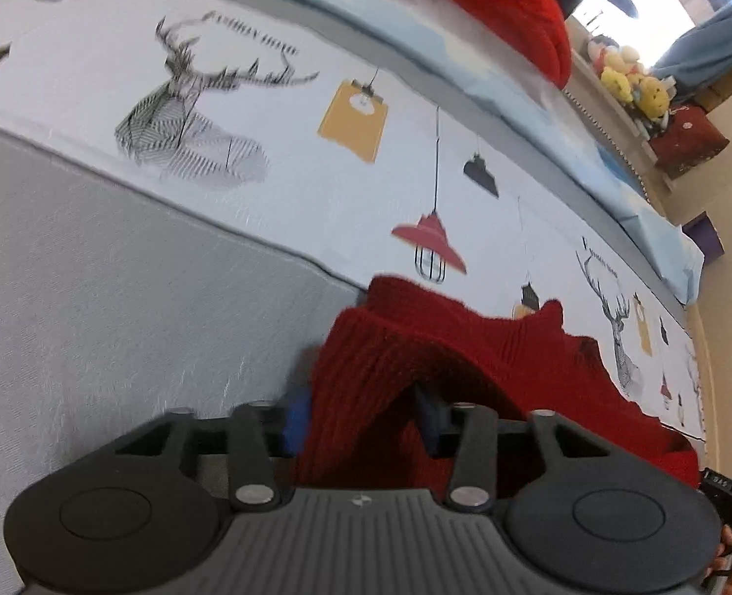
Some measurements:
- Depth estimate for the point at (295,60), please. Report lengths in cm. Answer in JSON.
- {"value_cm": 32.3}
- Now find how far the point at (640,317) is from the point at (122,222). Report lengths in cm. Answer in JSON.
- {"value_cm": 77.0}
- how far is the point at (257,82) from the point at (482,220) in real life
Report lengths in cm. Answer in JSON.
- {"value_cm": 26.4}
- please estimate depth for the point at (257,82)
Report lengths in cm. Answer in JSON.
- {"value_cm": 28.3}
- Can you measure the point at (145,289) to the point at (295,60) in cm? Answer in JSON.
- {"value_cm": 28.9}
- Depth of the point at (240,299) from the viewer in cm? Answer in JSON.
- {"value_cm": 20.6}
